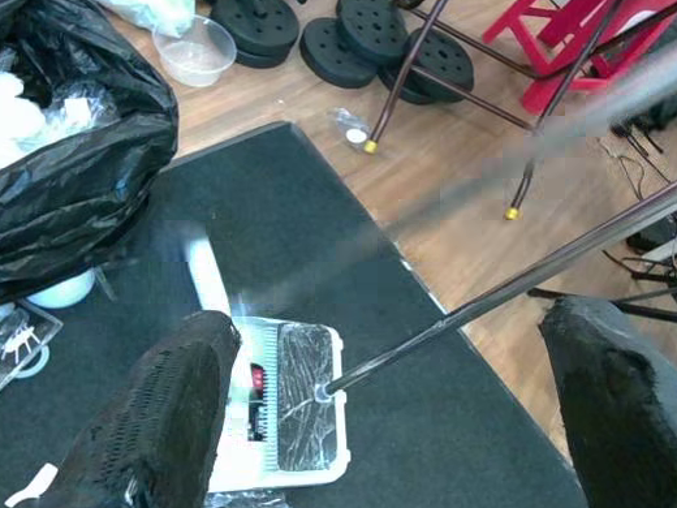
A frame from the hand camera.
(1) Taking 3 meters as the threshold, is the spot at (x=527, y=236) beyond it from the camera? Return a boolean.
Solution: False
(2) Taking the spot at (x=297, y=487) as the reference, how far behind it is the spot at (x=596, y=48) in depth (metres)? No need to be exact. Just the number.
Solution: 0.43
(3) Which is closer: the spot at (x=65, y=190), the spot at (x=176, y=223)?
Solution: spot at (x=65, y=190)
